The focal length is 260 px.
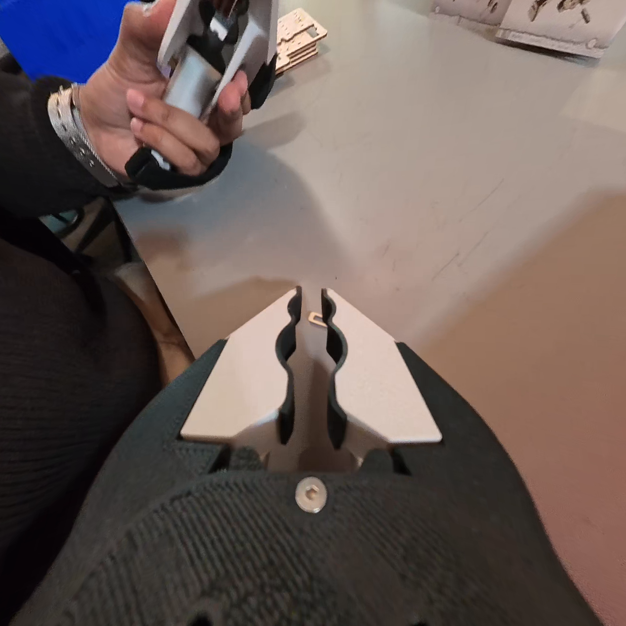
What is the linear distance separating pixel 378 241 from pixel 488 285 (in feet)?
0.253

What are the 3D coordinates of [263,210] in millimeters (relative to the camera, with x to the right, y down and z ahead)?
(-44, -91, 232)

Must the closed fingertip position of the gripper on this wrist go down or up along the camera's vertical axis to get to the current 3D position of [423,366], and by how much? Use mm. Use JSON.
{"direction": "down", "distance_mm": 32}

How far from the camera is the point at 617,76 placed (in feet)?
0.664

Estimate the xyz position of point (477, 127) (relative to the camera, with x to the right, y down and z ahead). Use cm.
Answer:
(13.4, -15.1, 21.4)

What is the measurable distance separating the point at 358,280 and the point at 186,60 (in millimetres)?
193

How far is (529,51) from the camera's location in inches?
9.21

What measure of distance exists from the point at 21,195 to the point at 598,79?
50.1cm

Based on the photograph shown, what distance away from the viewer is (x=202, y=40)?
7.25 inches

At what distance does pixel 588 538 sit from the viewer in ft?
0.365

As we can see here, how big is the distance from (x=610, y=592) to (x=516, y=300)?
0.129 meters

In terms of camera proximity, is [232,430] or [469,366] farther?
[469,366]

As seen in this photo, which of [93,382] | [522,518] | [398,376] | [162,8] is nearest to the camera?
[522,518]

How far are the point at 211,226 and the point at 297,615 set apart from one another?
251mm

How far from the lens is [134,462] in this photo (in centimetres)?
5.8

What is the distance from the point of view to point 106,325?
244 mm

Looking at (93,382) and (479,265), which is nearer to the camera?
(479,265)

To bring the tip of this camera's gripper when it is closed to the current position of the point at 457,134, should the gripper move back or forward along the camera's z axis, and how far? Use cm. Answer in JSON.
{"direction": "forward", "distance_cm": 6.3}

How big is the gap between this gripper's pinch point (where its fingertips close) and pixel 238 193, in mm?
152

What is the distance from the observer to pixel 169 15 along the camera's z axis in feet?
0.474

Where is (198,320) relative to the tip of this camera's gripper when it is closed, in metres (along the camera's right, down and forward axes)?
(-0.088, 0.021, 0.048)

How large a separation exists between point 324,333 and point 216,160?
0.187m

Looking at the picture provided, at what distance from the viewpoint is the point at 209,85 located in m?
0.194

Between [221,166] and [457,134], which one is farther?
[221,166]

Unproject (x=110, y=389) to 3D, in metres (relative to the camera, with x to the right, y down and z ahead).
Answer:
(-0.162, 0.061, 0.210)

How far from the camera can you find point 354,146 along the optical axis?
0.779ft

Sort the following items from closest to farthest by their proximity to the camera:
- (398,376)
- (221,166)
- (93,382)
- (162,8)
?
(398,376), (162,8), (93,382), (221,166)
